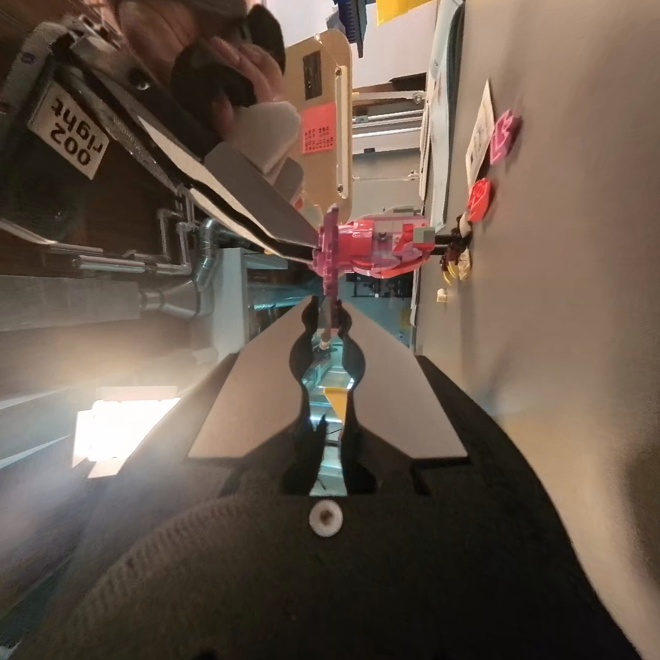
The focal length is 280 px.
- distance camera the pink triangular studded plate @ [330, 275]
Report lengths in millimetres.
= 126
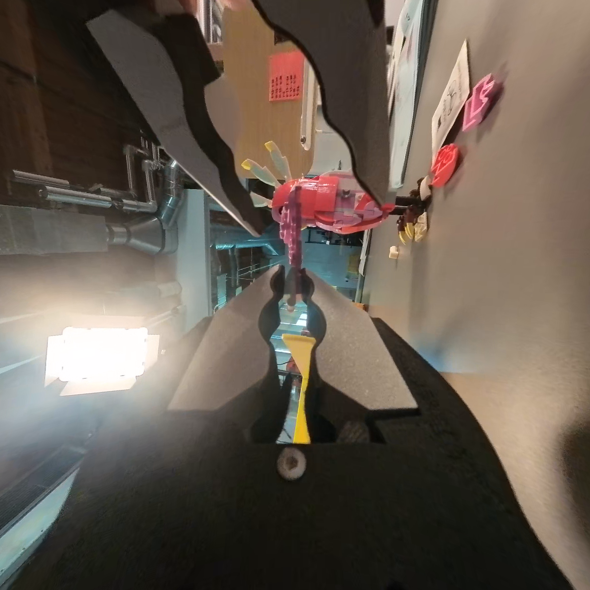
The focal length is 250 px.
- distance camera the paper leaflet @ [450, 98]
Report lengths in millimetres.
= 164
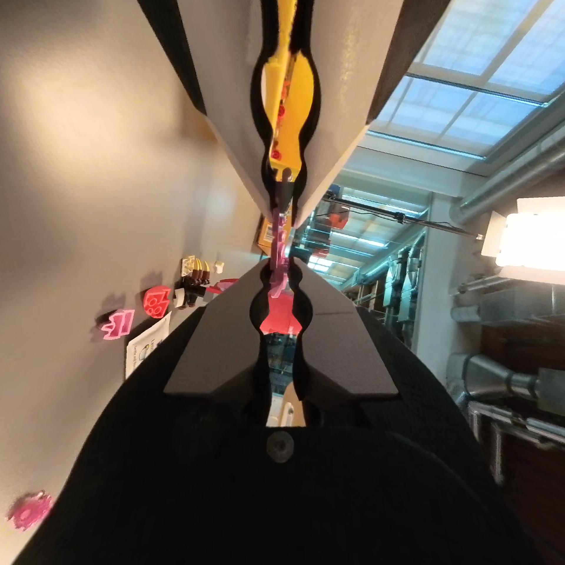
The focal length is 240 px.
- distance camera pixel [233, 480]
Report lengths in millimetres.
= 45
